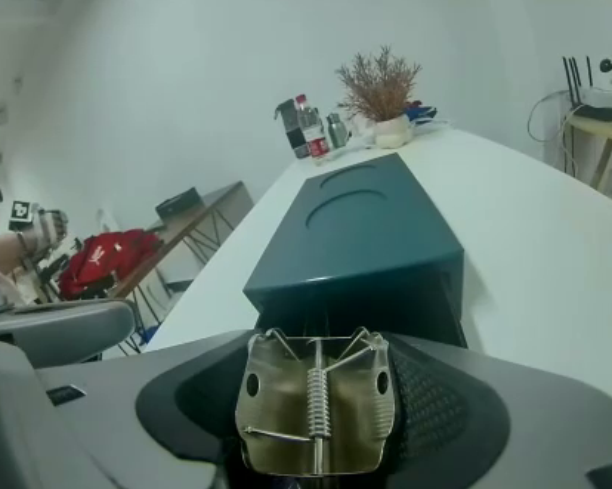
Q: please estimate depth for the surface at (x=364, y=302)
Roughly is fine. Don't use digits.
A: Fifteen centimetres
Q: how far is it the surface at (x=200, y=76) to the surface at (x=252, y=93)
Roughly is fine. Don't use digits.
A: Thirty-four centimetres
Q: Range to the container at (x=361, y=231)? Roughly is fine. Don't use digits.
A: Seventeen centimetres
